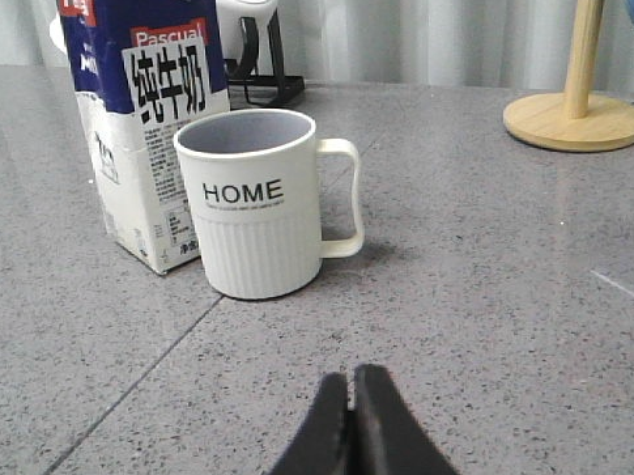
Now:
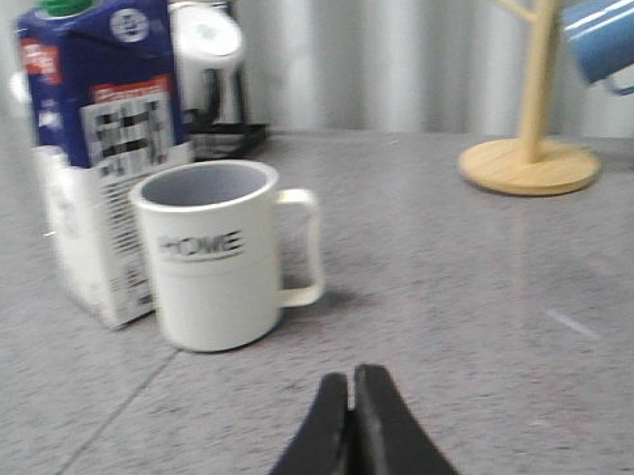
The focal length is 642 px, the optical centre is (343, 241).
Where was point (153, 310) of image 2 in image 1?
[197, 257]
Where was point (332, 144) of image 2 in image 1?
[370, 97]
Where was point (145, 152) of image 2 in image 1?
[184, 98]
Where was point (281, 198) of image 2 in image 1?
[322, 147]
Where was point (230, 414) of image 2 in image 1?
[275, 360]
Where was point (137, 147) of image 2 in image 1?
[177, 92]
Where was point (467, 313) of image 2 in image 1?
[512, 268]
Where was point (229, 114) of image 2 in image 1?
[264, 65]
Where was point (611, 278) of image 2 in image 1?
out of view
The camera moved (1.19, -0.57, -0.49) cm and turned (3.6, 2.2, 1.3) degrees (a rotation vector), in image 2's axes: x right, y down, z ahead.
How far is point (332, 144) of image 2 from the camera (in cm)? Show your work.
Match in image 1: (370, 97)
Lens distortion: small
Corrected for the turn = (370, 97) rotated by (-3.6, -2.2, -1.3) degrees = (342, 139)
Disparity in x = 342 − 332 = 10 px
Pixels from centre = 342 − 343 = -1 px
Depth = (focal length × move right − pixels from centre × move ahead) ÷ disparity = (642 × 1.19 − (-1) × (-0.49)) ÷ 10 = (763.98 − 0.49) ÷ 10 = 763.49 ÷ 10 = 76.3 cm
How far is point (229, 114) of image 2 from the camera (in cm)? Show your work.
Match in image 1: (264, 65)
Lens distortion: small
Corrected for the turn = (264, 65) rotated by (-3.6, -2.2, -1.3) degrees = (237, 109)
Disparity in x = 237 − 229 = 8 px, too small to triangulate
Depth ≈ 83.6 cm
